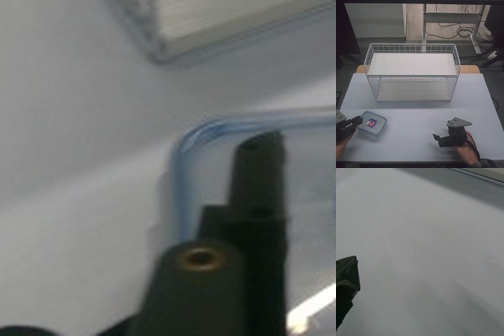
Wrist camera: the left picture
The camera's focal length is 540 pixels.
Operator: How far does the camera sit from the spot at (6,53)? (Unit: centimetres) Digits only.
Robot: 27.1
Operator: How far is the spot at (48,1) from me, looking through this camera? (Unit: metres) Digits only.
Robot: 0.295
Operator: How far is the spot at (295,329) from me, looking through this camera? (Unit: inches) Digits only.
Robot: 6.7
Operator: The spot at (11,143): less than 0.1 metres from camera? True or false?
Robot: False.
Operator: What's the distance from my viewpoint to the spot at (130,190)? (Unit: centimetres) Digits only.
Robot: 21.3
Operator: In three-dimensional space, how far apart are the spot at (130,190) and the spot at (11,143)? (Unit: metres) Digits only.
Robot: 0.056
